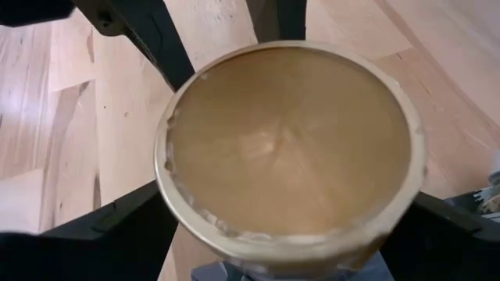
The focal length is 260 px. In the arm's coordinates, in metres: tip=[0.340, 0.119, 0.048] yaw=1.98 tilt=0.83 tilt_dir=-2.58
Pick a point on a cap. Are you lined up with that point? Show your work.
Cap: at (289, 140)
Where the gripper would land if lowered straight down: (271, 183)
Offset right in the image ~ 0.008 m
Offset up in the image ~ 0.003 m
Image right, in the arm's axes = (cos(yaw), sin(yaw)) = (cos(1.98), sin(1.98)) = (-0.398, 0.917)
Image up, in the arm's axes = (-sin(yaw), cos(yaw)) = (-0.917, -0.398)
Move = offset right * image right + offset up * image up = 0.008 * (-0.398, 0.917) + 0.003 * (-0.917, -0.398) = (-0.006, 0.006) m
Goal = tip + move = (0.340, 0.119) + (-0.006, 0.006) = (0.334, 0.125) m
Length of the move = sqrt((-0.006)**2 + 0.006**2) = 0.008 m
Lined up (within 0.02 m)? 0.008 < 0.02, so yes
